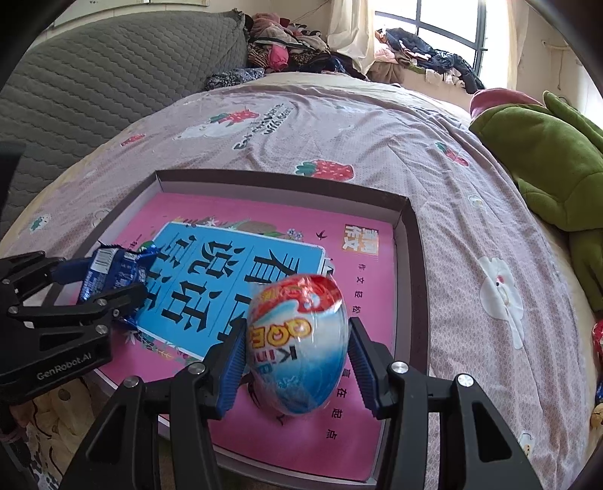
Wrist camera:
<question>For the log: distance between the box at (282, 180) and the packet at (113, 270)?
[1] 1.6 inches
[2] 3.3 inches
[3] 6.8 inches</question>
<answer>3</answer>
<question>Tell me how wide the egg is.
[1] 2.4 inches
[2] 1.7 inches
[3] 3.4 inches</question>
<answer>2</answer>
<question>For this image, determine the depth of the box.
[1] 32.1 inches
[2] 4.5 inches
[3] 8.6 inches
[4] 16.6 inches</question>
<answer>3</answer>
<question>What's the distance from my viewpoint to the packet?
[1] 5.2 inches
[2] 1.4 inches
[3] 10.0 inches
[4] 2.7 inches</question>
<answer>1</answer>
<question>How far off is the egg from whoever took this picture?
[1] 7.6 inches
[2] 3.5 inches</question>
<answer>2</answer>
